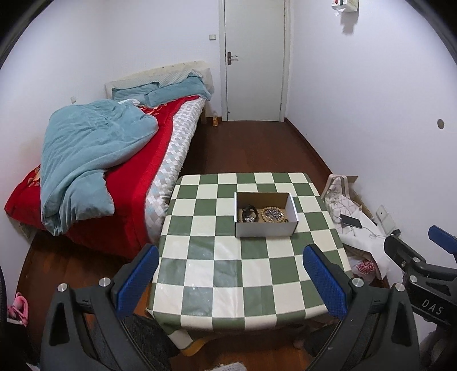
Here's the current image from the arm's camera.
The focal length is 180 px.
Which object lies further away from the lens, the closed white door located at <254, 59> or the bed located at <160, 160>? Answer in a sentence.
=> Between the closed white door located at <254, 59> and the bed located at <160, 160>, the one lying at greater depth is the closed white door.
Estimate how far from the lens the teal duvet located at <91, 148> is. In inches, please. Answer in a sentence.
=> The range from the camera to the teal duvet located at <91, 148> is 23.7 inches.
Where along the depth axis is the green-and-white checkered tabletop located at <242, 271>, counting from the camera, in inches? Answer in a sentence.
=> The green-and-white checkered tabletop located at <242, 271> has a depth from the camera of 17.0 inches.
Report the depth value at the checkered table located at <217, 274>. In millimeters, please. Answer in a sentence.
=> In this image, the depth of the checkered table located at <217, 274> is roughly 425 millimeters.
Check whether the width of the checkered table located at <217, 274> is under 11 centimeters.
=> yes
